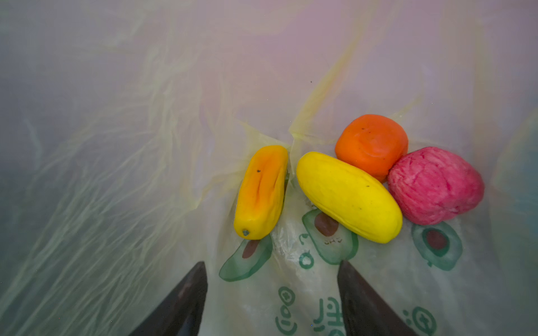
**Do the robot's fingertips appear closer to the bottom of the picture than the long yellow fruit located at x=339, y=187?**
yes

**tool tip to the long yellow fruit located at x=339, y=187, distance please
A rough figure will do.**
5 inches

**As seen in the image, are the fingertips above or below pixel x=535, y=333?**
above

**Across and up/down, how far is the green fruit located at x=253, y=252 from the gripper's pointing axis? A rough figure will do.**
left by 1 inch, down by 3 inches

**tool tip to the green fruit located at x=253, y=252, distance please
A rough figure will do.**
5 inches

